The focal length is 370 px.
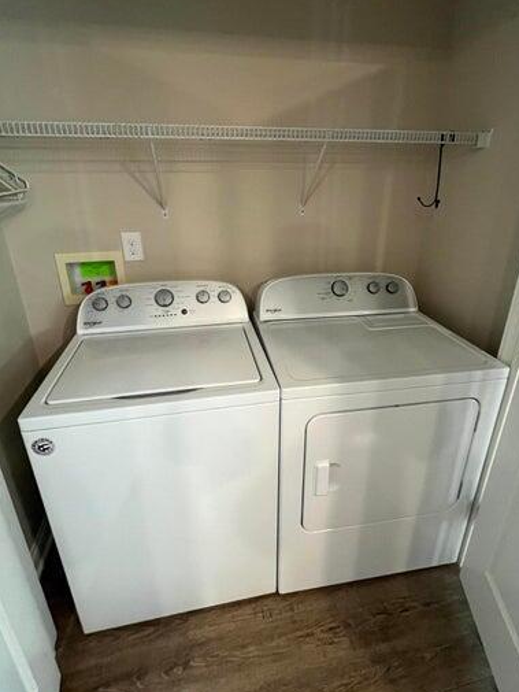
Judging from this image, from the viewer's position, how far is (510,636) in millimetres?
1181

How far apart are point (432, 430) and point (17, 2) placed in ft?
6.53

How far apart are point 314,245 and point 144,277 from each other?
80cm

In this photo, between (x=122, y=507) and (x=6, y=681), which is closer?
(x=6, y=681)

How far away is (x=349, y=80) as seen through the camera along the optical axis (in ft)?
4.66

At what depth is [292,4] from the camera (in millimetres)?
1283

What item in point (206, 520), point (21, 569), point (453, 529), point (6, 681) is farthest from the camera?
point (453, 529)

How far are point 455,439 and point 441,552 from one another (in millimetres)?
592

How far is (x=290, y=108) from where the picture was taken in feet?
4.71

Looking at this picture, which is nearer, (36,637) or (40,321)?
(36,637)

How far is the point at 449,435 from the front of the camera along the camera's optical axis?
1.27 m

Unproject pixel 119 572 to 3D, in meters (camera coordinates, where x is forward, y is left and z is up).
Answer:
(1.29, 0.46, -0.73)

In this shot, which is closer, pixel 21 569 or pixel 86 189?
pixel 21 569

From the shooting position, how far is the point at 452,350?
132cm

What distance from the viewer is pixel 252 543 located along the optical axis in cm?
136

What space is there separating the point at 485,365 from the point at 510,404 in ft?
0.47

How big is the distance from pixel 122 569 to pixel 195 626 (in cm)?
40

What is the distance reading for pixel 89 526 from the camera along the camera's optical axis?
3.87 ft

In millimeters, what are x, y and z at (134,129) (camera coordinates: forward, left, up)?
(1210, 427, 745)

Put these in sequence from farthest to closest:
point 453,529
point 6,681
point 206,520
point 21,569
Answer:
1. point 453,529
2. point 206,520
3. point 21,569
4. point 6,681

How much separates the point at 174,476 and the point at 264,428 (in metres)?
0.31

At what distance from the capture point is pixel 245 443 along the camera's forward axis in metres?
1.15

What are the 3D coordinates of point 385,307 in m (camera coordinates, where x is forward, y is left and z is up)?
(1.63, -0.56, 0.18)
